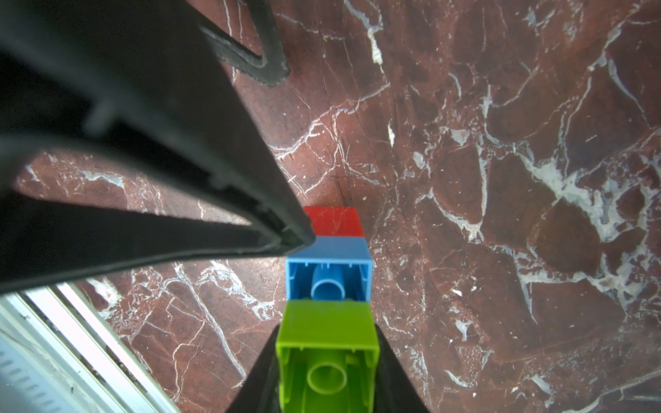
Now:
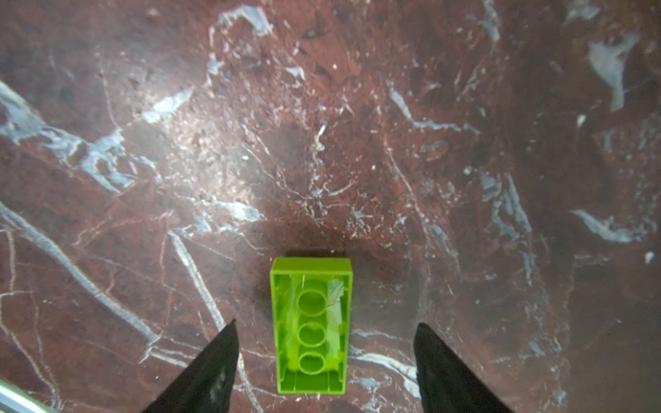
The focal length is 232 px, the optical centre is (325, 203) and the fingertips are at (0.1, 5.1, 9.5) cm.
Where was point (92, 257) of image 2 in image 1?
[236, 339]
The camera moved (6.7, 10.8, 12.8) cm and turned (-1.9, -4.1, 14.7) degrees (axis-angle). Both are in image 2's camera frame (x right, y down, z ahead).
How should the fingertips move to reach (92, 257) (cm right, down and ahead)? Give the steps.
Same point in image 1: (236, 339)
Lens distortion: small
With the camera's turn undone = (236, 339) rotated by (1.9, 4.1, -14.7) degrees = (291, 342)
Disparity in x = 291 − 92 = 199 px
Pixels from centre = 291 − 325 = -34 px
Depth = (focal length × move right − pixels from centre × move ahead) / disparity = (232 × 6.7 − (-34) × 12.8) / 199 = (1554.4 − (-435.2)) / 199 = 1989.6 / 199 = 10.0 cm
Right of the camera = (x − centre x) × depth / focal length = (92 − 325) × 10.0 / 232 = -10.0 cm
Down from the camera = (y − centre y) × depth / focal length = (257 − 203) × 10.0 / 232 = 2.3 cm
From the fingertips = (right, down, depth) − fingertips = (-10.0, 2.3, 10.0) − (0.1, 5.1, 9.5) = (-10.1, -2.8, 0.5) cm
Between the fingers? no
